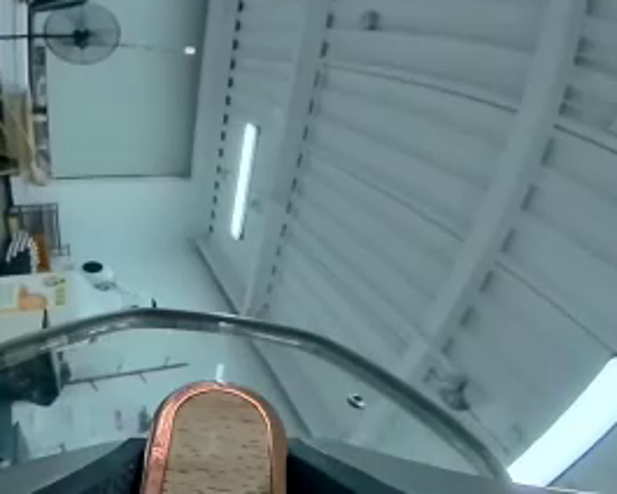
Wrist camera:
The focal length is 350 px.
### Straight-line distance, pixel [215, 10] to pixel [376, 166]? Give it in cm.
Approximately 322 cm.

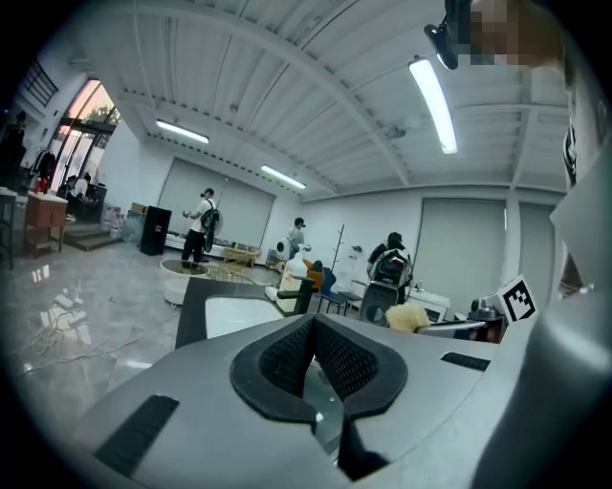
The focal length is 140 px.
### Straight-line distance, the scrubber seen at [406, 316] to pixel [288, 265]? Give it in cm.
Approximately 53 cm.

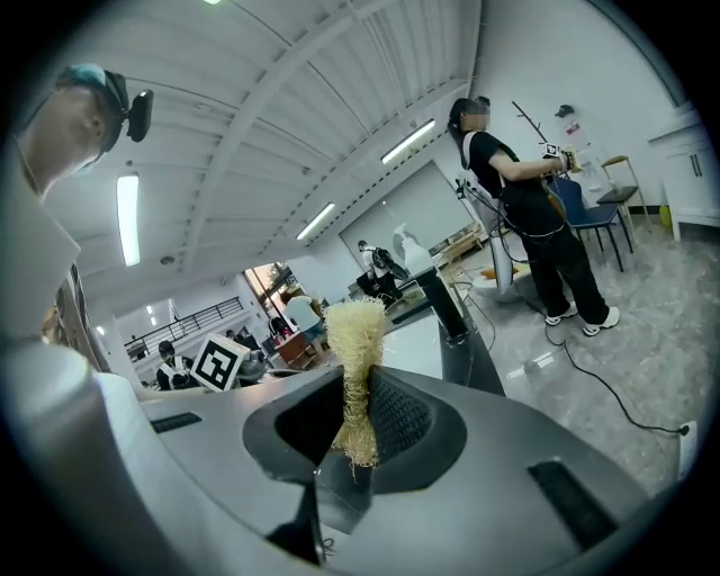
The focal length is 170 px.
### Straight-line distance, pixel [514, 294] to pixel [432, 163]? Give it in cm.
Approximately 420 cm.

